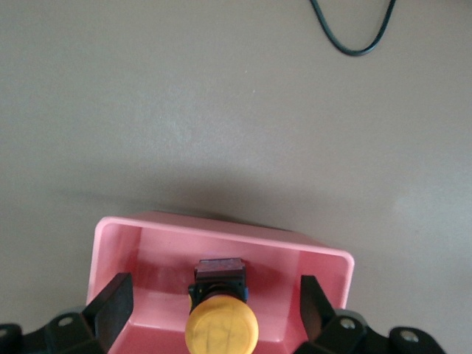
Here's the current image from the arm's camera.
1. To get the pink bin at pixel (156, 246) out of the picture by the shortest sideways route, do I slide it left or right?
left
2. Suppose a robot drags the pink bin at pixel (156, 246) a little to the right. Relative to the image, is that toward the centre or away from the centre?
toward the centre
